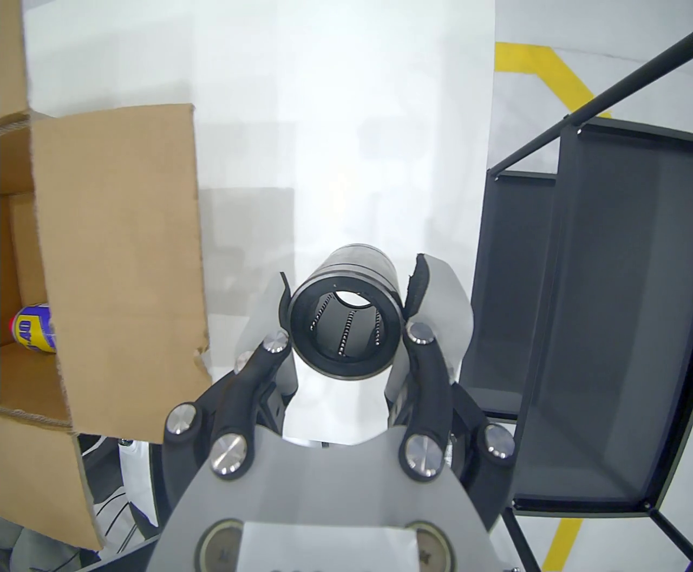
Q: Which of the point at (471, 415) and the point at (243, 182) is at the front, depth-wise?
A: Checking the point at (471, 415) against the point at (243, 182), the one with less depth is the point at (471, 415).
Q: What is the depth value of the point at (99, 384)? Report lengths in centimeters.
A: As far as I can tell, the point at (99, 384) is 16.9cm from the camera.
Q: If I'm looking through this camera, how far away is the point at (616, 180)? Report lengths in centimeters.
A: The point at (616, 180) sits 43.2cm from the camera.
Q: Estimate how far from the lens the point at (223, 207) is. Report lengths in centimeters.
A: The distance from the camera to the point at (223, 207) is 30.3cm.
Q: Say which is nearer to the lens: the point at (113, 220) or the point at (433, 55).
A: Depth-wise, of the point at (113, 220) and the point at (433, 55), the nearer is the point at (113, 220).
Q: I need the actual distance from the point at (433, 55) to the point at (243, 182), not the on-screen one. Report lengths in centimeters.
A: The distance separating the point at (433, 55) and the point at (243, 182) is roughly 24.5cm.
